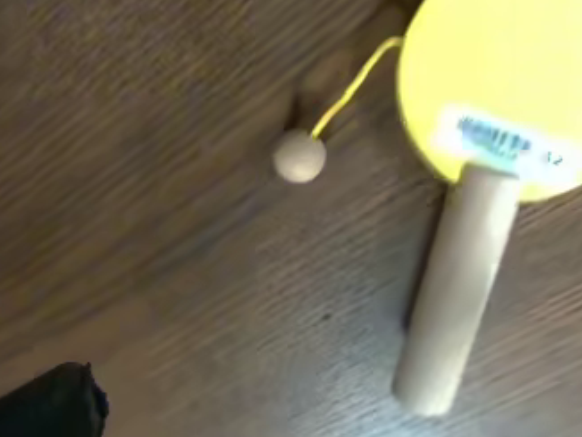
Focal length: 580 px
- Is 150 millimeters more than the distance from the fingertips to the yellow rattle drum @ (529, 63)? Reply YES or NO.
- YES
